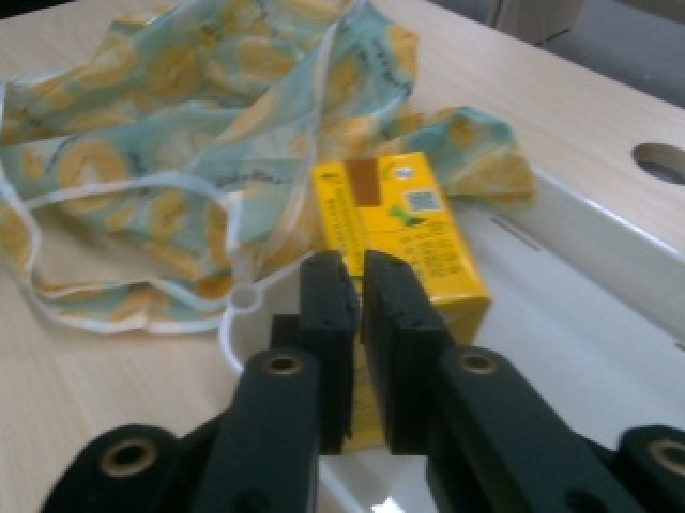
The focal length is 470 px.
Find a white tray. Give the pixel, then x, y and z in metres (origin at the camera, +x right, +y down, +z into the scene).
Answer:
(626,289), at (0.155, 0.018, 0.267)

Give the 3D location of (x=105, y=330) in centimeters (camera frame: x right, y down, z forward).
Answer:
(-12.0, 3.7, 22.6)

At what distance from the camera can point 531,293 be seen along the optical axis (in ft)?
0.879

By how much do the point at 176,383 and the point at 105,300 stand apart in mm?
63

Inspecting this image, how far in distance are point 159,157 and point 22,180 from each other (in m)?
0.099

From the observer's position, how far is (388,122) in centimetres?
24.3

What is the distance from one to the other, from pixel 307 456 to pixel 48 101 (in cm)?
33.7

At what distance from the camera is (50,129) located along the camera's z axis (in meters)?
0.307

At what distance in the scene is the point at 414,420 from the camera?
7.8 cm

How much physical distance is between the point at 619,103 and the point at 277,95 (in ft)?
1.072

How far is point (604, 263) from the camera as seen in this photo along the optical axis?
271 millimetres

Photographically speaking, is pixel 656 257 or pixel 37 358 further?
pixel 656 257

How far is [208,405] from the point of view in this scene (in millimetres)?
213

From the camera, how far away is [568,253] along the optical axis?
285 millimetres

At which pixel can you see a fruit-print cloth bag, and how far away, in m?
[176,161], 0.246 m

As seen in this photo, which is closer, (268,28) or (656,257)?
(656,257)

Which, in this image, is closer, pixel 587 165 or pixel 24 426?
pixel 24 426

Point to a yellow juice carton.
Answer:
(401,214)

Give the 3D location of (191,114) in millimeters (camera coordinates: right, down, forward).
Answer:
(-80, -75, 241)

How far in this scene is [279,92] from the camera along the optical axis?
0.764 ft
